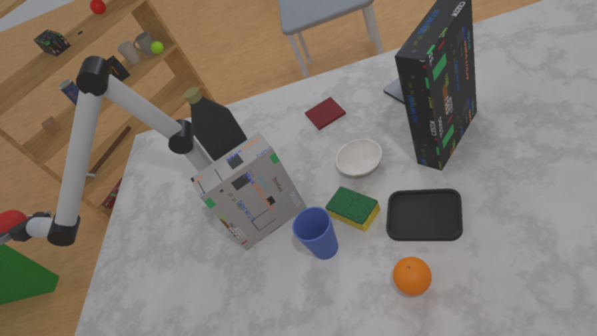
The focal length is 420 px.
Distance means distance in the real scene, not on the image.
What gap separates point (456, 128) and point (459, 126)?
1.3 centimetres

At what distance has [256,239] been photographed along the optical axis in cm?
89.5

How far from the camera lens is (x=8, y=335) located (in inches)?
76.34

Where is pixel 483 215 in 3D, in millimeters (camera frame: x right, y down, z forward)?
(340, 88, 766)

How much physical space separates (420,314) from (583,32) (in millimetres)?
771

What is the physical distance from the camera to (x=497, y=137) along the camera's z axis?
86.3 centimetres

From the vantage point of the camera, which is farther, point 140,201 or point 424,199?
point 140,201

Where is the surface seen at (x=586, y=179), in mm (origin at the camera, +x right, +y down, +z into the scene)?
(513, 21, 742)

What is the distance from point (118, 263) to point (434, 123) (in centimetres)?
79.4

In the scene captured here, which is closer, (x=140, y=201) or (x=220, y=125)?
(x=220, y=125)

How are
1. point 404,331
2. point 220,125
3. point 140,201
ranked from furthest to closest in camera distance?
point 140,201, point 220,125, point 404,331

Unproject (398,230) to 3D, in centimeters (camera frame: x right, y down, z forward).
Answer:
(19.3, 12.0, 80.3)

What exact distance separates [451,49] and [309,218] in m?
0.400

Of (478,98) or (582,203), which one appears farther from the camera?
(478,98)

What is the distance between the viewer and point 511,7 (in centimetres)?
218.4

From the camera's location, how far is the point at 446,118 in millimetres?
796

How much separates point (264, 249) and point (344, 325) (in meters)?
0.246

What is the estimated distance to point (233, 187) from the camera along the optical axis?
78.4 cm

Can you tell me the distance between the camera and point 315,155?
39.83 inches

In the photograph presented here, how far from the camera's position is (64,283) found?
79.84 inches

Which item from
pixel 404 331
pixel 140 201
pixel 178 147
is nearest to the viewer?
pixel 404 331

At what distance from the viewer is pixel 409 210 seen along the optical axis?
0.823 meters

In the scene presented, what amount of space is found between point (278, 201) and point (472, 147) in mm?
420
